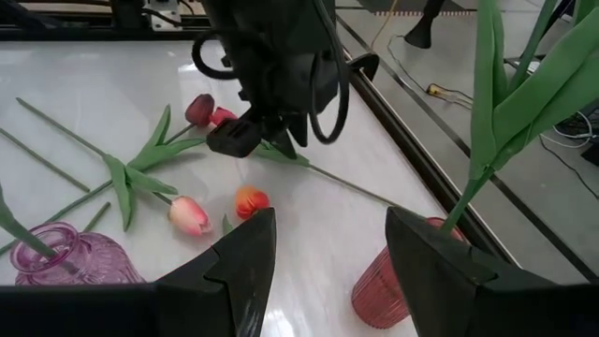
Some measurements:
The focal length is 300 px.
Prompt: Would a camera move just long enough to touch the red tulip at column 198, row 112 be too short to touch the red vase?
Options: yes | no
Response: no

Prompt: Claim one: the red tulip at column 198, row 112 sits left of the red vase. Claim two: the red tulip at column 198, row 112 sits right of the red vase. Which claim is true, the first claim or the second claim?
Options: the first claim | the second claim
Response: the first claim

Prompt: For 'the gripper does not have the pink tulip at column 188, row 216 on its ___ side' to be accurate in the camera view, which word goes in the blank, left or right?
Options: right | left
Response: right

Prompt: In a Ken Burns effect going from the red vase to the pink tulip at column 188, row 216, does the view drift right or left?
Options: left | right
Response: left

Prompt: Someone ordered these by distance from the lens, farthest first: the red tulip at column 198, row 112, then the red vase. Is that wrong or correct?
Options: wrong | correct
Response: correct

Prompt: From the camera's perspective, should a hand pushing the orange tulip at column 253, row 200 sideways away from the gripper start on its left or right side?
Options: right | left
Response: right

